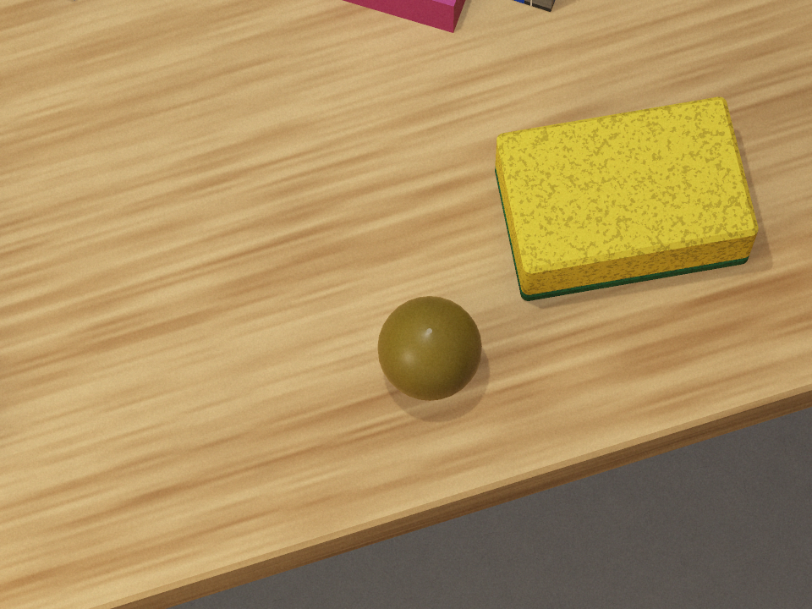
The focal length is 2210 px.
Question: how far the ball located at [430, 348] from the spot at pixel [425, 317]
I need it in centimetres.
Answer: Approx. 1.2cm.

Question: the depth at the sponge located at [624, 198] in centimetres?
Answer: Approx. 84.9cm.

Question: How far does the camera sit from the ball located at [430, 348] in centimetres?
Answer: Approx. 82.3cm.

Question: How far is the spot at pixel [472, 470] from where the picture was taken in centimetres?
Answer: Approx. 84.7cm.

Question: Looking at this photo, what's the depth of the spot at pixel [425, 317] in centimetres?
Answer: Approx. 82.7cm.

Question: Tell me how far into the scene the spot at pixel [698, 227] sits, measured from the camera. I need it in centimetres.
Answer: Approx. 84.4cm.

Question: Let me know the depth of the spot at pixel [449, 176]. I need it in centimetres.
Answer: Approx. 88.9cm.

